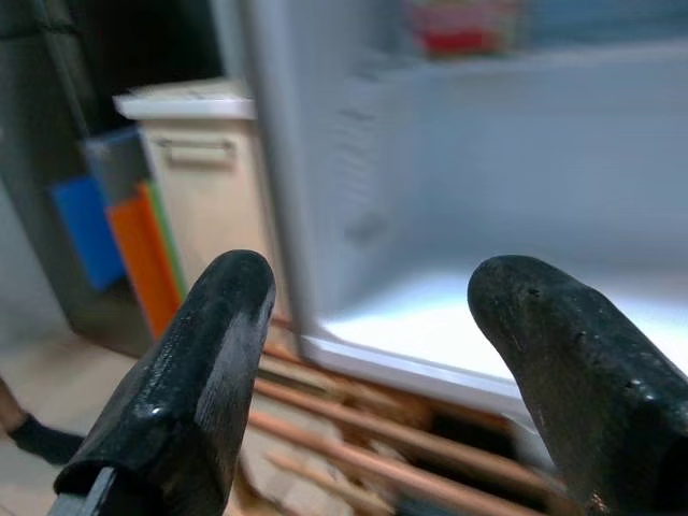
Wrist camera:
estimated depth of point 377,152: 39.6 centimetres
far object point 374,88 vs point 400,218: point 400,218
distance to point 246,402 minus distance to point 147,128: -87.4 centimetres
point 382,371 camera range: 36.1 centimetres
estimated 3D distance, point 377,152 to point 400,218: 9.0 centimetres
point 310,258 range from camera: 35.1 centimetres
